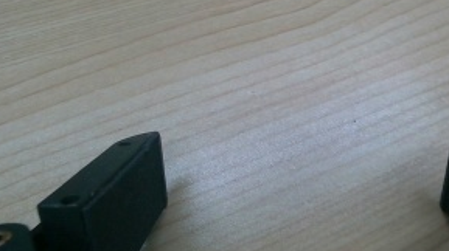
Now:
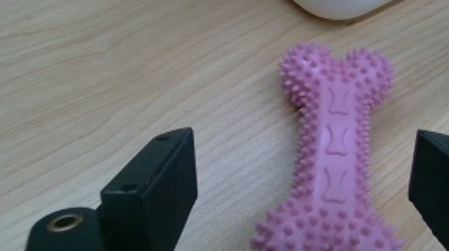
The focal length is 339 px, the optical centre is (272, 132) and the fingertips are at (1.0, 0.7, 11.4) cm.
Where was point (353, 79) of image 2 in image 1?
out of view
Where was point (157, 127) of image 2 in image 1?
[369, 4]
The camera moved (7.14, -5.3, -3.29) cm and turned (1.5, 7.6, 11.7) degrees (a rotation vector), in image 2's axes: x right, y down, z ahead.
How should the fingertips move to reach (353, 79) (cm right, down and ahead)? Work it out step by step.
Match in image 1: out of view, so can't triangulate
Depth by eye ~ 16.1 cm
Right of the camera = (x - centre x) * depth / focal length = (353 - 272) * 16.1 / 339 = 3.8 cm
Down from the camera = (y - centre y) * depth / focal length = (79 - 132) * 16.1 / 339 = -2.5 cm
Offset = (right, down, depth) - fingertips = (3.8, -2.5, 16.1) - (1.0, 0.7, 11.4) = (2.8, -3.2, 4.7) cm
Between the fingers? no
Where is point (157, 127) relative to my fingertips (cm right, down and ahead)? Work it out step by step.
Match in image 1: (369, 4)
Lens distortion: small
Without the rotation = (369, 4) rotated by (-1.5, -7.6, -11.7) degrees = (296, 5)
Shift in x = 296 - 157 = 139 px
Pixels from centre = 296 - 272 = 24 px
Depth = (focal length * move right - pixels from centre * move ahead) / shift = (339 * 7.14 - 24 * (-3.29)) / 139 = (2420.46 - (-78.96)) / 139 = 2499.42 / 139 = 18.0 cm
Right of the camera = (x - centre x) * depth / focal length = (157 - 272) * 18.0 / 339 = -6.1 cm
Down from the camera = (y - centre y) * depth / focal length = (127 - 132) * 18.0 / 339 = -0.3 cm
Offset = (right, down, depth) - fingertips = (-6.1, -0.3, 18.0) - (1.0, 0.7, 11.4) = (-7.1, -1.0, 6.6) cm
Between the fingers? no
